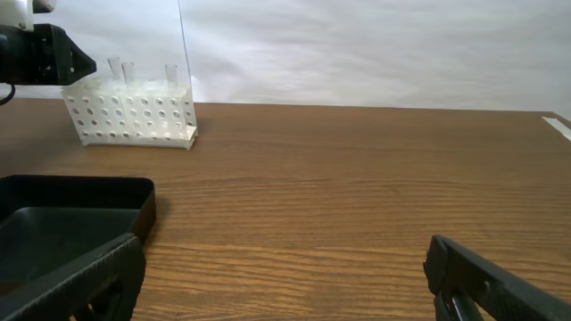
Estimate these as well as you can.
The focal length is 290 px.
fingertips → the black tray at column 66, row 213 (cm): 35.1
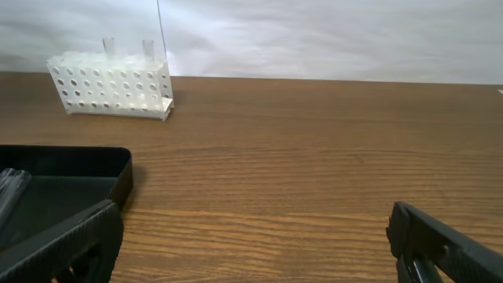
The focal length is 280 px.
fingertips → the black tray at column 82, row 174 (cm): 32.7
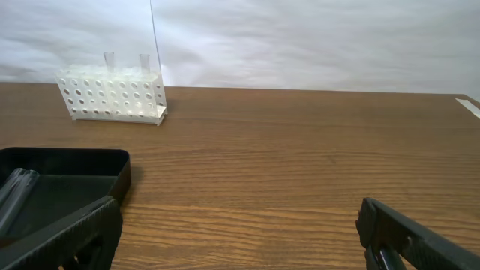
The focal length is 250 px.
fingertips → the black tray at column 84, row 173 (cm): 32.9
